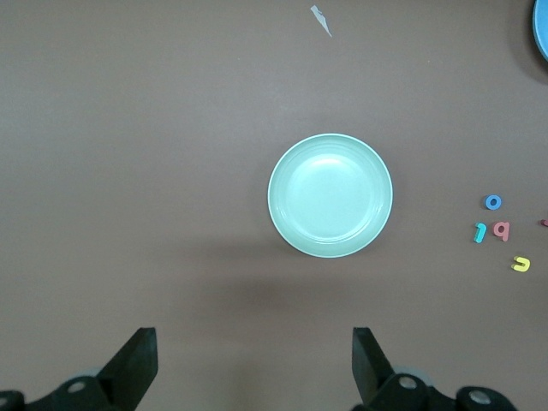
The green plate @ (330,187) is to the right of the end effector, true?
Yes.
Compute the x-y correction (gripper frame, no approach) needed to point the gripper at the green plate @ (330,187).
Right 0.096 m / up 0.064 m.
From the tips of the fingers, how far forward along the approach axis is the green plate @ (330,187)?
About 0.382 m.
